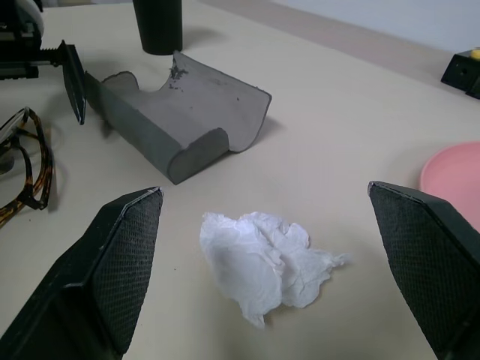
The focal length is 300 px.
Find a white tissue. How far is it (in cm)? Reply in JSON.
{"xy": [264, 265], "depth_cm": 14.5}
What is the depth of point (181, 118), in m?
0.299
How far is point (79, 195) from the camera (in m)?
0.213
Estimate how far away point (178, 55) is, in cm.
34.0
